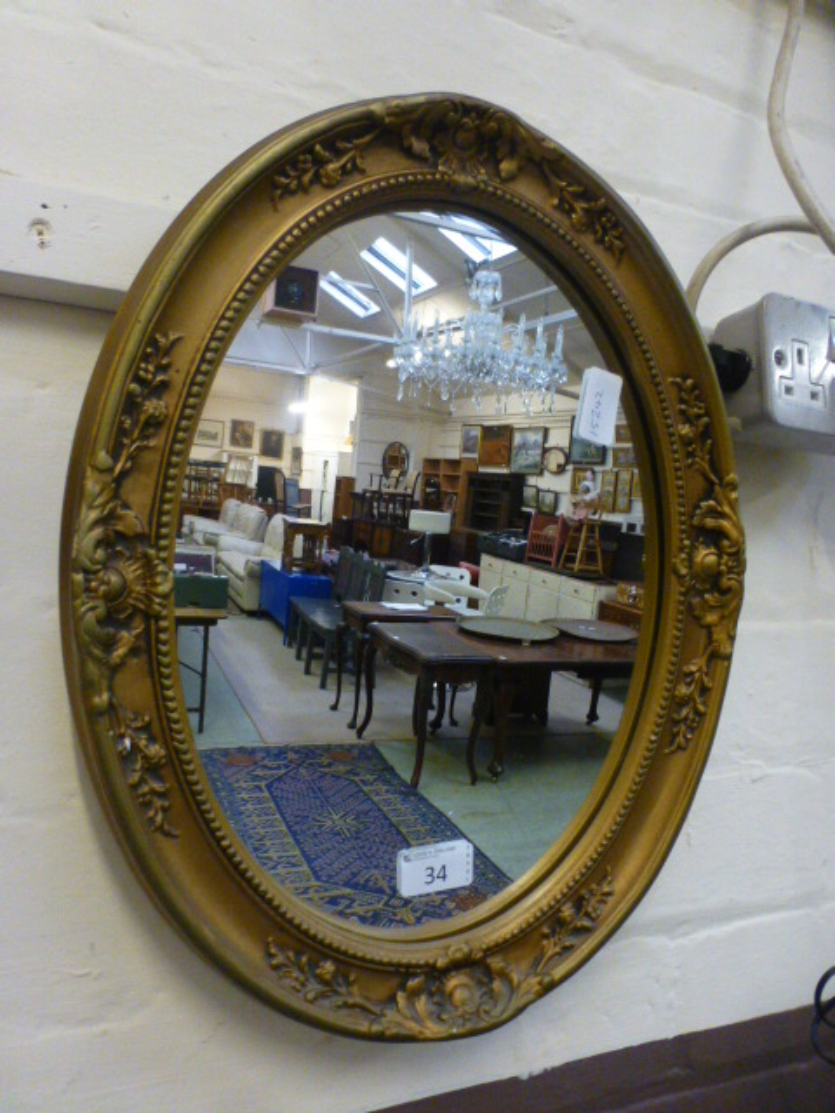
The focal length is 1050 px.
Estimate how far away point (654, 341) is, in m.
0.698
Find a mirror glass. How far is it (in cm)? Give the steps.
Pixel: (494, 524)
Endpoints: (395, 926), (411, 216)
Size in pixels = √((411 − 395)² + (926 − 216)²) = 710 px
Actual size ≈ 44.0 cm
Distance from the camera = focal length × actual size / size in pixels = 1050 × 44.0 / 710 = 65.1 cm
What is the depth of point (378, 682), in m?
0.647
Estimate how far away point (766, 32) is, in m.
0.777
